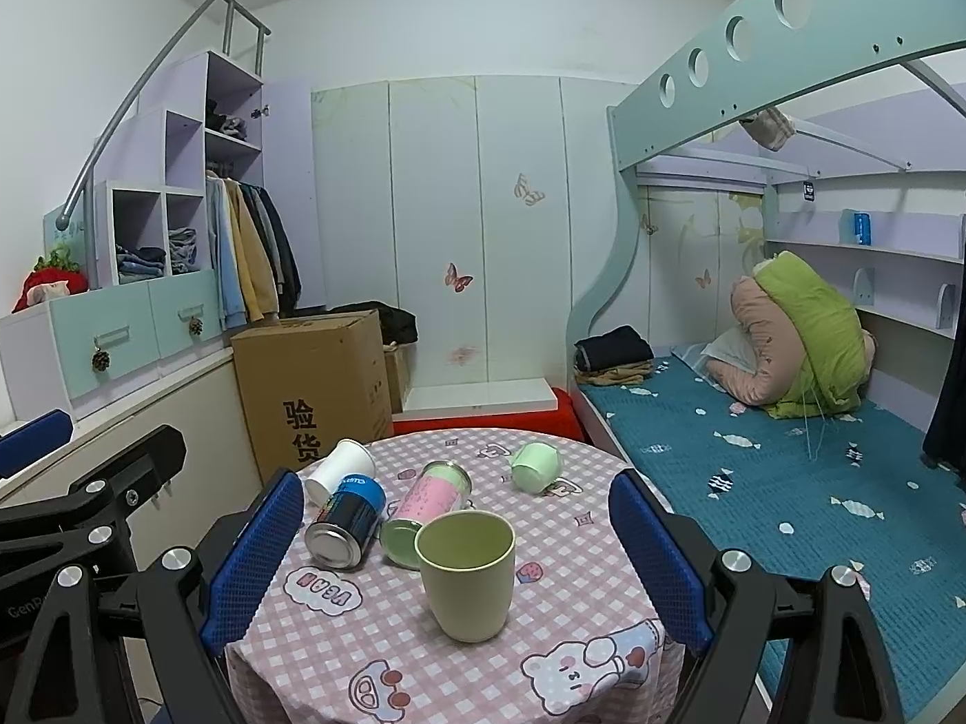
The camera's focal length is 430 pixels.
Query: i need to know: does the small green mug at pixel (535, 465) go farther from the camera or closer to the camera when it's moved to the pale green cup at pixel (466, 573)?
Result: closer
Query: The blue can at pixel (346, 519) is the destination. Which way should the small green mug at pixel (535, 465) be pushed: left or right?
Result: left
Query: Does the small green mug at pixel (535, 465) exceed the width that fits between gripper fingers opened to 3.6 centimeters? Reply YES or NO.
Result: YES
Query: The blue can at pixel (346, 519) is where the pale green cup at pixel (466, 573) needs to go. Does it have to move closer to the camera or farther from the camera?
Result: farther
